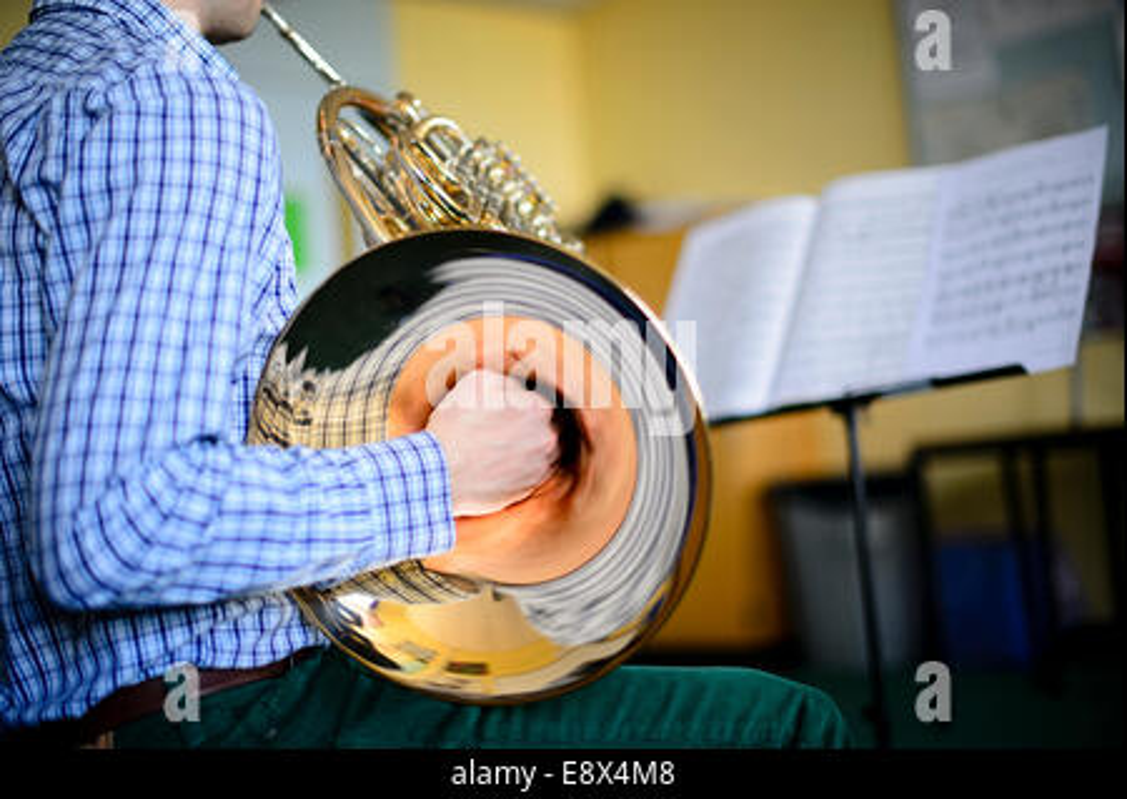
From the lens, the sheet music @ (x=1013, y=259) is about 1.76 m away.
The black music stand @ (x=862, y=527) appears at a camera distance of 1.94 m.
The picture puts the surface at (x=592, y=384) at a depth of 1.24 m.
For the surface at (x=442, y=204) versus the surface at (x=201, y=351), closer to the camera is the surface at (x=201, y=351).
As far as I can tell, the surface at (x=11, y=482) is 1.25 m from the camera.
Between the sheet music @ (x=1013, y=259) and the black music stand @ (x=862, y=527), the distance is 0.37 m.
